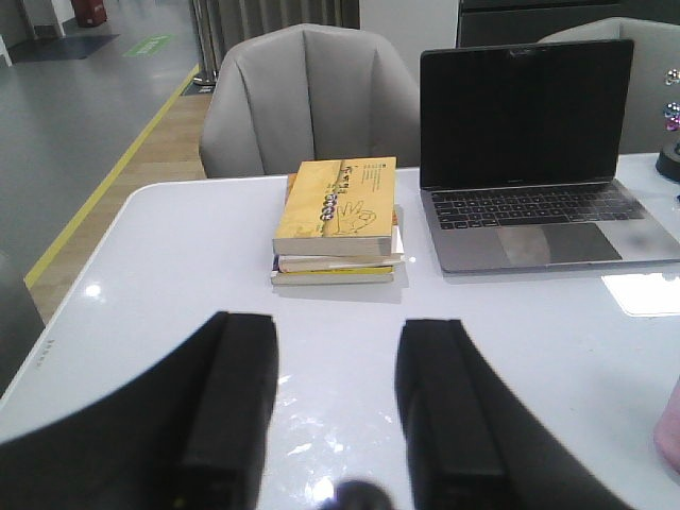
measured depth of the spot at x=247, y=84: 108.6 centimeters.
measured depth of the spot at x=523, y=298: 60.9 centimeters.
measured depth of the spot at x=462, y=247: 68.7 centimeters.
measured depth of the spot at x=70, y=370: 55.6 centimeters.
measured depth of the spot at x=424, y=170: 80.6 centimeters.
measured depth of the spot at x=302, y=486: 43.6 centimeters.
